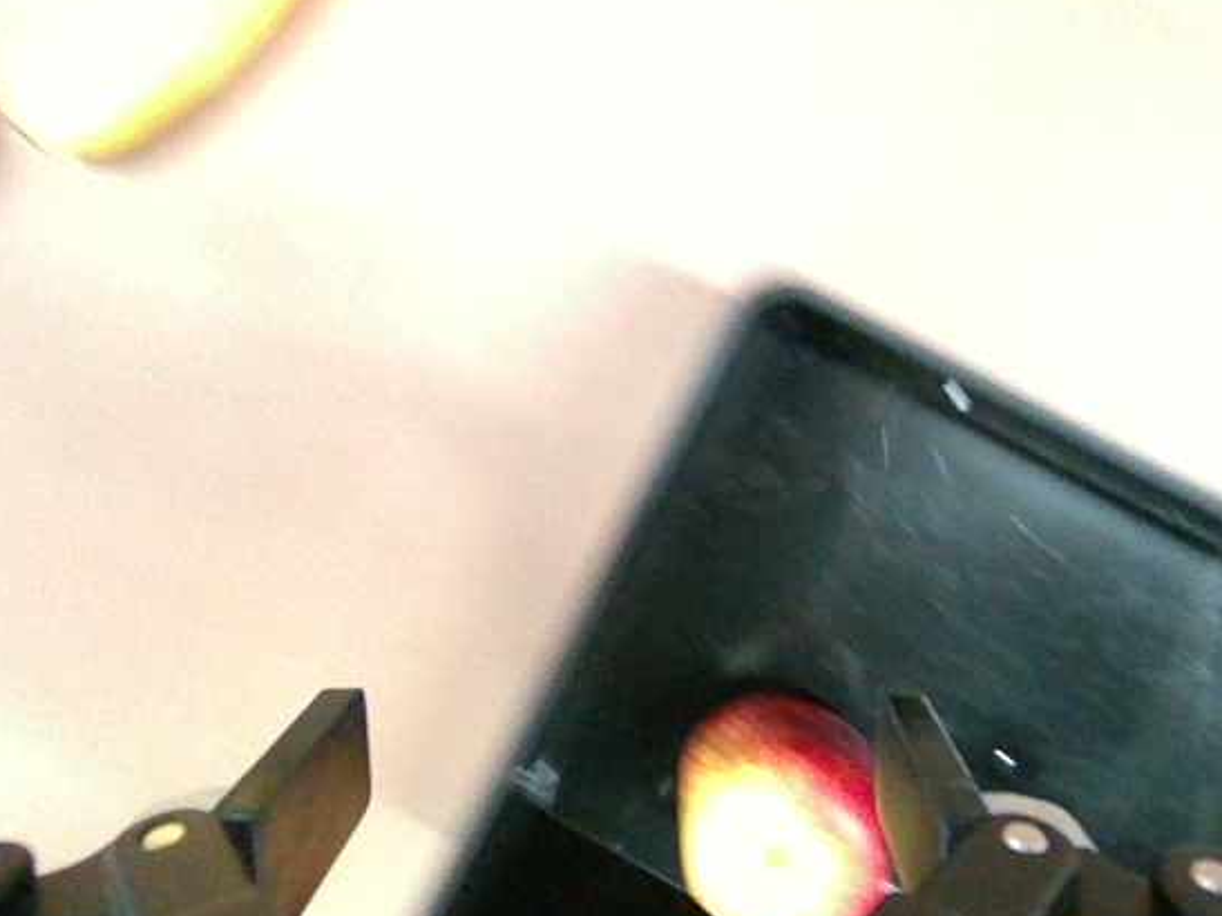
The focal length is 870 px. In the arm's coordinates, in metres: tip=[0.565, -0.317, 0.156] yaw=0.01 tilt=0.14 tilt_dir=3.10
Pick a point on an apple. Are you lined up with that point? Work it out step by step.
Apple: pixel (783, 838)
Going straight down, the gripper lands at: (709, 543)
Offset right in the picture ≈ 0.028 m
Offset up in the picture ≈ -0.075 m
Picture right, in the arm's axes = (cos(yaw), sin(yaw)) = (cos(0.01), sin(0.01)) = (1.000, 0.010)
Picture up, in the arm's axes = (-sin(yaw), cos(yaw)) = (-0.010, 1.000)
Move = offset right × picture right + offset up × picture up = 0.028 × (1.000, 0.010) + (-0.075) × (-0.010, 1.000) = (0.029, -0.075) m
Goal = tip + move = (0.565, -0.317) + (0.029, -0.075) = (0.594, -0.392) m
Length of the move = √(0.029² + (-0.075)²) = 0.080 m
Lined up (within 0.02 m)? 0.080 ≥ 0.02, so no
